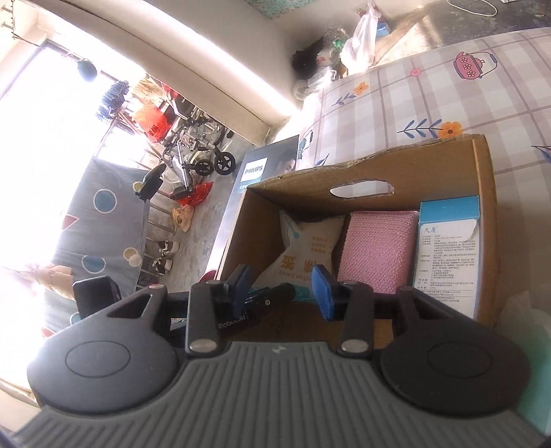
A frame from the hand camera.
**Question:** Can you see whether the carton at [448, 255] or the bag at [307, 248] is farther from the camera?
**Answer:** The bag.

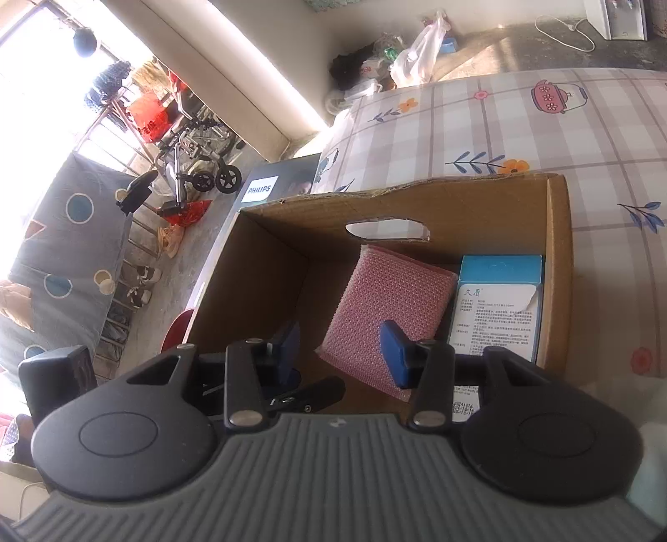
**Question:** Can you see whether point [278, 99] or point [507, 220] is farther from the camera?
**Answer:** Point [278, 99].

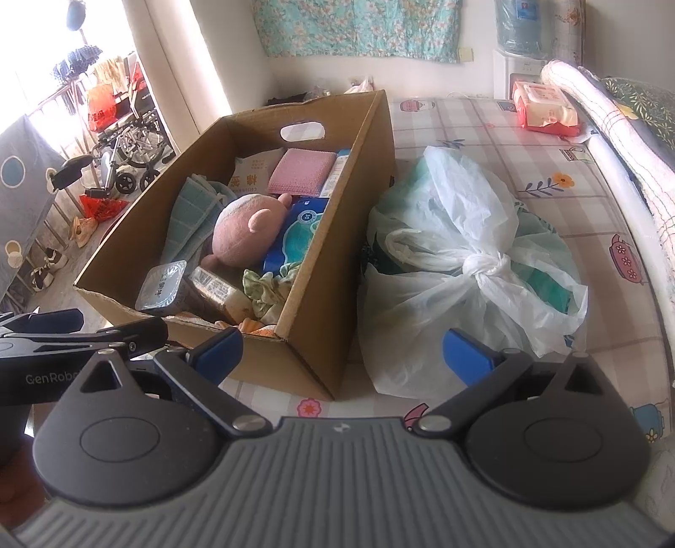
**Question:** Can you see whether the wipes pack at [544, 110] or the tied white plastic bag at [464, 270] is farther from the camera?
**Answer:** The wipes pack.

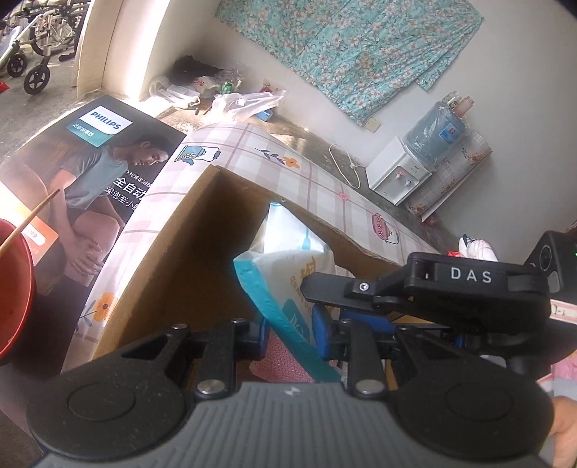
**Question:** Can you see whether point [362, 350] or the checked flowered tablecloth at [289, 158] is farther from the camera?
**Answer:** The checked flowered tablecloth at [289, 158].

